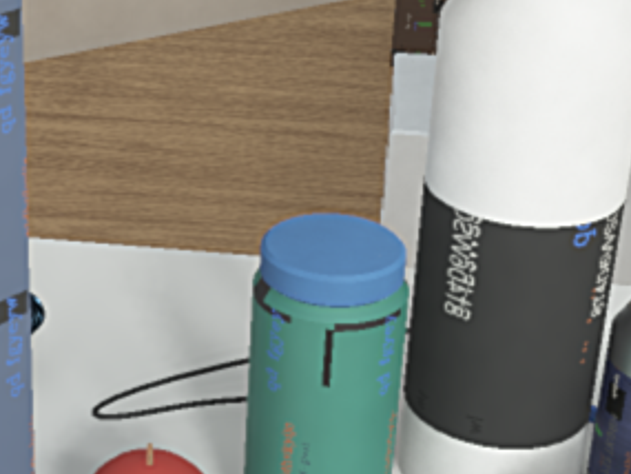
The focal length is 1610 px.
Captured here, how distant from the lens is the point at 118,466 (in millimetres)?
700

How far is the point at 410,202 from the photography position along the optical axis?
2067 mm

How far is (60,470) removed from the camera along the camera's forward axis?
78.7 centimetres

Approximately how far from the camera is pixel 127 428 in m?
0.82

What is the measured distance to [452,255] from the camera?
73.0cm

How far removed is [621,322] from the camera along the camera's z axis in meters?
0.76

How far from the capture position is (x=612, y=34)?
68.0 cm

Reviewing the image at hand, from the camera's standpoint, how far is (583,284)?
0.73 metres
